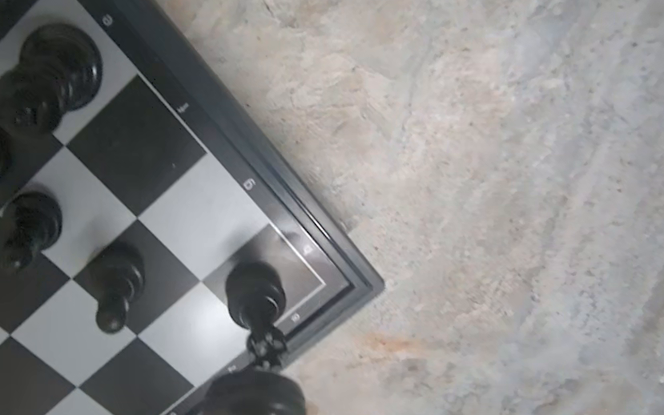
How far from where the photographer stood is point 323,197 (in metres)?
0.18

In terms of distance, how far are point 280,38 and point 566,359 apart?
173 millimetres

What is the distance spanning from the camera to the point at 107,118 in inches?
5.30

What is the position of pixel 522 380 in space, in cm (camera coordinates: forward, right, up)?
(24.1, 7.6, -6.8)

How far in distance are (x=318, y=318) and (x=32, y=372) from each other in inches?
3.66

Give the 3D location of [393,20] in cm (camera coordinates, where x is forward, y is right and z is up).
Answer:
(16.7, 1.7, 5.2)

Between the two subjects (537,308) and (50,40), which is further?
(537,308)

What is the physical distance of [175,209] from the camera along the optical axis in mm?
150

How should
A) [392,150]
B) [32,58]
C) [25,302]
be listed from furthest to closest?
[392,150]
[25,302]
[32,58]

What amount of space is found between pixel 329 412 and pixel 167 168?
12.7 centimetres

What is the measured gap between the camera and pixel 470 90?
0.18 metres

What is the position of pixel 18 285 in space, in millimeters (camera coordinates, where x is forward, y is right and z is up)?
(146, -94, -22)

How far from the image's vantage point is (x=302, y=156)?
0.18 meters

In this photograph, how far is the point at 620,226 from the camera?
220 millimetres

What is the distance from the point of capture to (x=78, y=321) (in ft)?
0.51

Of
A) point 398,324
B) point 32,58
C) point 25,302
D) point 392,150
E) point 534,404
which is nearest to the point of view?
point 32,58

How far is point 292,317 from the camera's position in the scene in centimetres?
17.4

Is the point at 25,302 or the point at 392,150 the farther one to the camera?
the point at 392,150

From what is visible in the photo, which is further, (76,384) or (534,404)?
(534,404)

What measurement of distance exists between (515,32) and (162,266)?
128 millimetres

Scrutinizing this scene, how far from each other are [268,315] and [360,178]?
0.05 metres

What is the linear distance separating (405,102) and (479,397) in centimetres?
12.8

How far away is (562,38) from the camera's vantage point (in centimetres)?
18.3
